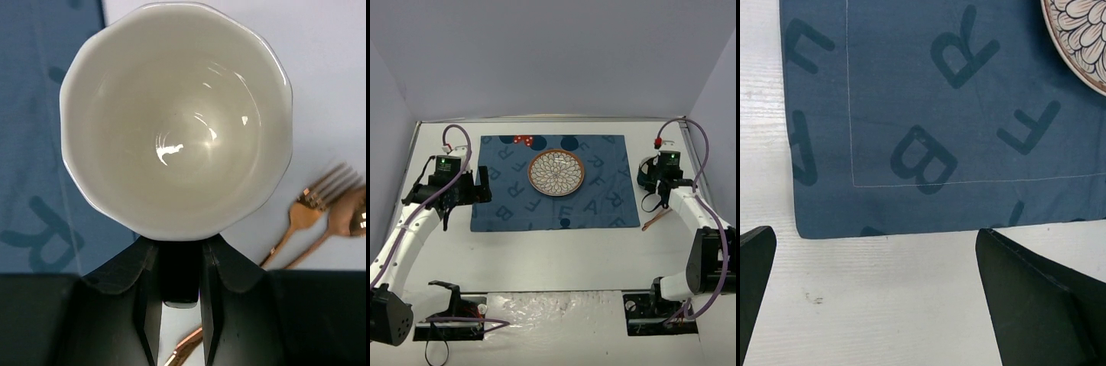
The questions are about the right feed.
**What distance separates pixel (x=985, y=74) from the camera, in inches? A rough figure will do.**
Around 12 inches.

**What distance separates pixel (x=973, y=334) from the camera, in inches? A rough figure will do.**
Around 13 inches.

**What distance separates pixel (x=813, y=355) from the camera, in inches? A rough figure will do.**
Around 12 inches.

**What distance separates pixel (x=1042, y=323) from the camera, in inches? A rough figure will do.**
Around 3 inches.

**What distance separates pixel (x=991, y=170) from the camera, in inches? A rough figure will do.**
Around 13 inches.

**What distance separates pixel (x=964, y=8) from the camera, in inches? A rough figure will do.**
Around 12 inches.

